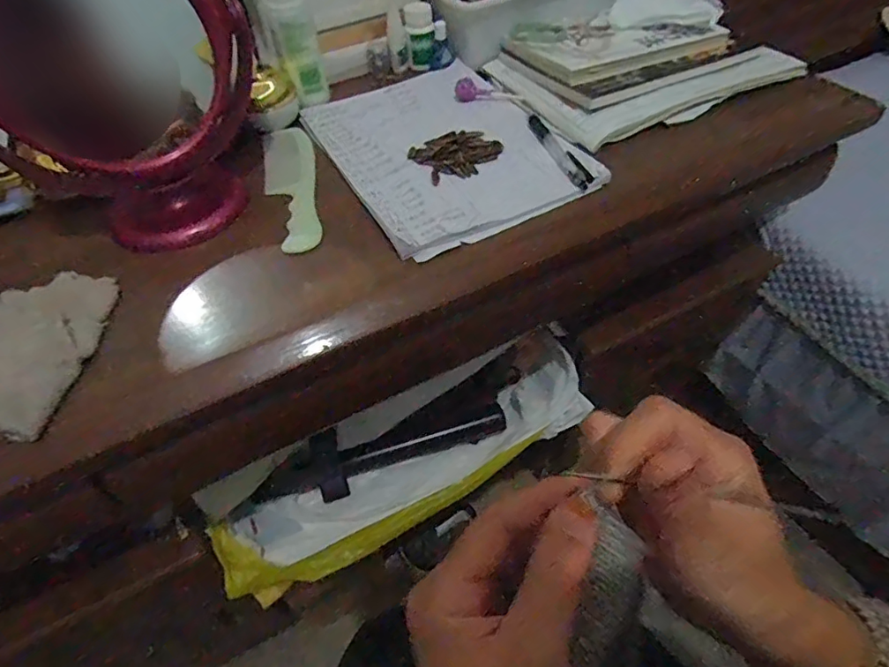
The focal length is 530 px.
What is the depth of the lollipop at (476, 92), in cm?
58.8
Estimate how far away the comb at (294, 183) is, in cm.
52.2
